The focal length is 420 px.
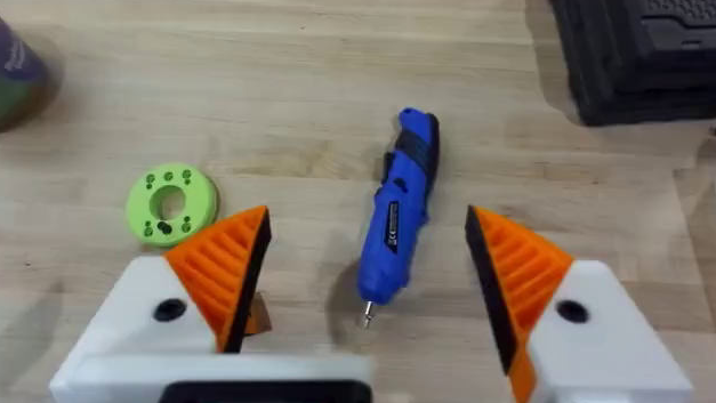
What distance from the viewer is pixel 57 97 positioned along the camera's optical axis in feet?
1.623

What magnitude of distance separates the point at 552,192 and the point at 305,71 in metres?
0.311

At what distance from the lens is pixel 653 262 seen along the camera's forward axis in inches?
16.60

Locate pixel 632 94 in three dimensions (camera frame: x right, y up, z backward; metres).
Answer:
(0.272, 0.107, -0.407)

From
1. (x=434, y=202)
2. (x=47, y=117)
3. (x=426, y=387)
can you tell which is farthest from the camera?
(x=47, y=117)

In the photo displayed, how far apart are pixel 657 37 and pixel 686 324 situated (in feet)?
0.905

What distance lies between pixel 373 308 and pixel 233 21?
385mm

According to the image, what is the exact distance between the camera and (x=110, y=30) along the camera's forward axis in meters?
0.518

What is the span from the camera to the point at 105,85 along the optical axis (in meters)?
0.497

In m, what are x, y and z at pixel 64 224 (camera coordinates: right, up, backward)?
(-0.314, -0.024, -0.452)

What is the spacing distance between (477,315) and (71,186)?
455 mm

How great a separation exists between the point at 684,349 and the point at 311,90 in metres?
0.468

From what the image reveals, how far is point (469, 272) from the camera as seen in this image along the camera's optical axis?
425 millimetres

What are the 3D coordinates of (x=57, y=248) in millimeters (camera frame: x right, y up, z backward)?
(-316, -49, -445)

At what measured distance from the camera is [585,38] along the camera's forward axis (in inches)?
17.13

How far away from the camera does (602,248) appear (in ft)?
1.402

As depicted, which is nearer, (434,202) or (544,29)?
(434,202)

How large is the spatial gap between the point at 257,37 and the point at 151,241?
0.270 m

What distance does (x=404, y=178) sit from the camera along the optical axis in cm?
41.3

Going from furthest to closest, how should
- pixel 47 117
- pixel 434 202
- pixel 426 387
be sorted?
pixel 47 117 → pixel 434 202 → pixel 426 387

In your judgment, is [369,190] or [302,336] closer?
[302,336]

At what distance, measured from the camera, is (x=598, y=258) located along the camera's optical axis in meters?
0.424

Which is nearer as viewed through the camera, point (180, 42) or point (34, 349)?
point (34, 349)
